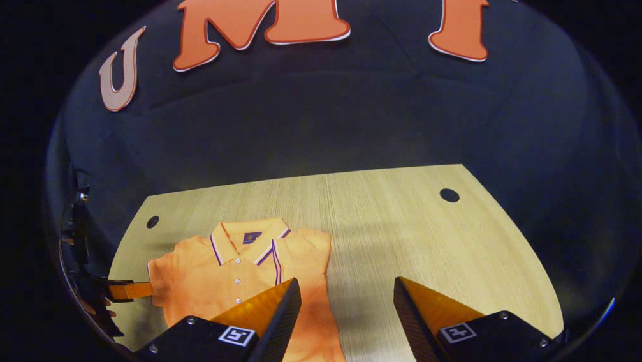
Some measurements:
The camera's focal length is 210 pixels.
The distance between the lens and point <213, 322> is 0.067 m.
Measured from the camera, point <491, 165> is 0.505 m away.
Point <435, 312> has a depth from the camera of 0.077 m.
Looking through the camera, point <350, 274> is about 0.296 m away.
Measured in 3D, the distance from point <273, 218> to point <213, 322> is 0.348 m.
From the viewpoint of this photo, point <273, 218> is 0.412 m away.
In this image, the depth of point <337, 255> is roughly 0.333 m.
Between point <350, 274> and point <239, 70>, the distance is 0.468 m.
